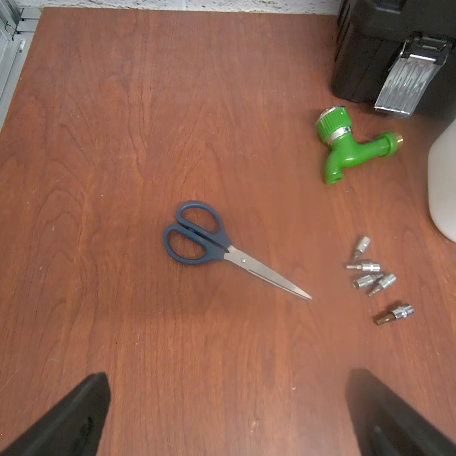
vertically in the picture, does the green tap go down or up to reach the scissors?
Down

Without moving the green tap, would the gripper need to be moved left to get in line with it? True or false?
False

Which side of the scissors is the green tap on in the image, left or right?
Right

